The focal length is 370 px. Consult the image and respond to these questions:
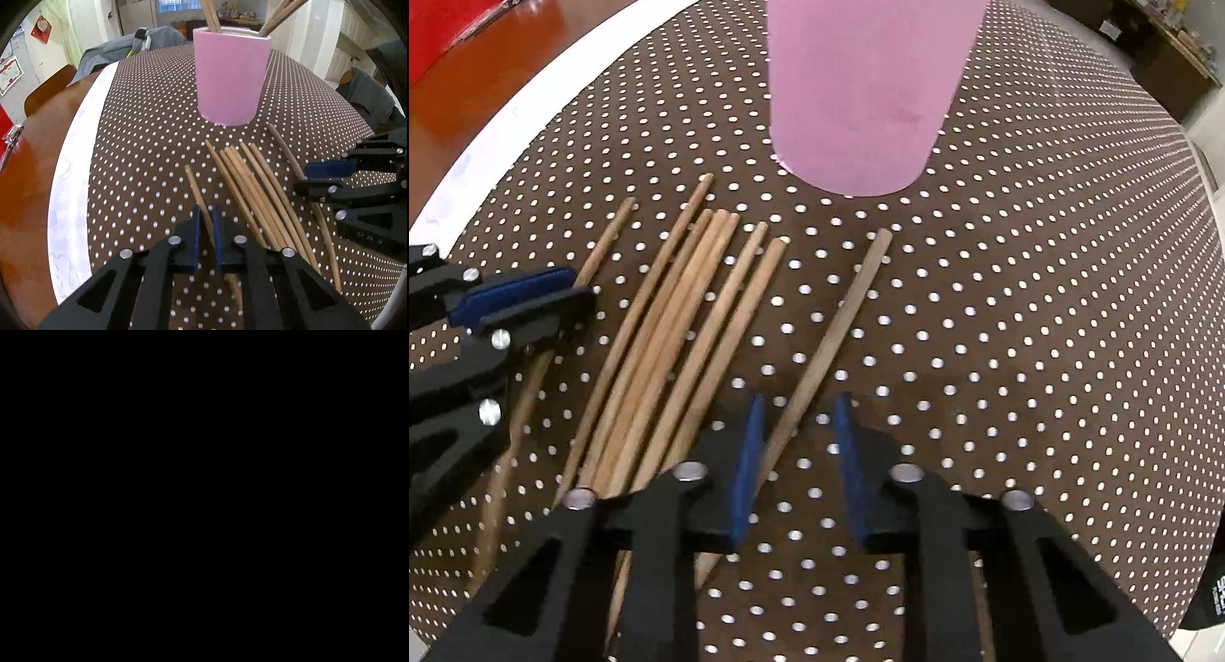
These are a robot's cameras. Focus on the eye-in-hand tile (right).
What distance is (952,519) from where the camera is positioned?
0.066 m

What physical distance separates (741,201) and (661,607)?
16.6 centimetres

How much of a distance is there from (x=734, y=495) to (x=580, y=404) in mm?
105

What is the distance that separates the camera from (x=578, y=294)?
13.9cm

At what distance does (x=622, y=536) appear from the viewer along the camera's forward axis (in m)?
0.062

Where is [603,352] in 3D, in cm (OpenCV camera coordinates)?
(-9.3, 1.0, 14.5)

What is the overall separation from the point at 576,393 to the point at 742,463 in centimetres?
10.2

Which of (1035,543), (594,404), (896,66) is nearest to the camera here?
(1035,543)

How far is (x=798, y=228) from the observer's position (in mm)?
166

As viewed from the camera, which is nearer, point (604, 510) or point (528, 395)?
point (604, 510)

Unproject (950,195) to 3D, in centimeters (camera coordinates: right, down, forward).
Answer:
(7.0, -6.9, 17.5)

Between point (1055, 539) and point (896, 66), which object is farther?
point (896, 66)

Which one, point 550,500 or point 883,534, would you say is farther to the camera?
point 550,500

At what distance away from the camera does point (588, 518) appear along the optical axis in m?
0.061

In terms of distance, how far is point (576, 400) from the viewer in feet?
0.453

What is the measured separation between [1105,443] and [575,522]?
0.704 feet

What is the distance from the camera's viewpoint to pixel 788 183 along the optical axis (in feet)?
0.567

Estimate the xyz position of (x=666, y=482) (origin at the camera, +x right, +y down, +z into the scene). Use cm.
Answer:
(-3.4, 3.5, 7.5)

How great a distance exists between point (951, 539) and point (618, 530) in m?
0.067

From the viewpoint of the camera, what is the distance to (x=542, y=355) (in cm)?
13.8

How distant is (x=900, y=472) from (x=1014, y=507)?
0.029 meters

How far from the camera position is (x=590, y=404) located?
13.6 centimetres

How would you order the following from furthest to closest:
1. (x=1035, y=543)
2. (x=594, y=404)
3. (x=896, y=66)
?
(x=594, y=404) > (x=896, y=66) > (x=1035, y=543)
